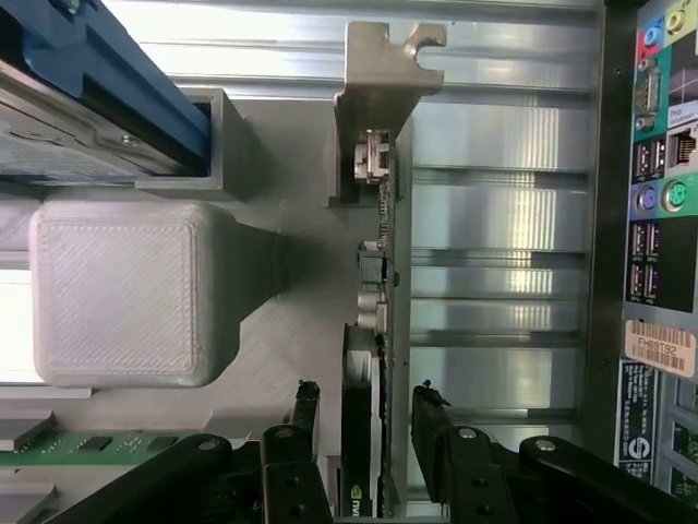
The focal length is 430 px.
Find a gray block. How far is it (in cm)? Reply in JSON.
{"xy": [132, 288], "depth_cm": 6.1}
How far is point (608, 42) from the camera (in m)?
0.191
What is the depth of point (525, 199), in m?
0.211
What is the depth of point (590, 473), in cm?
8.7
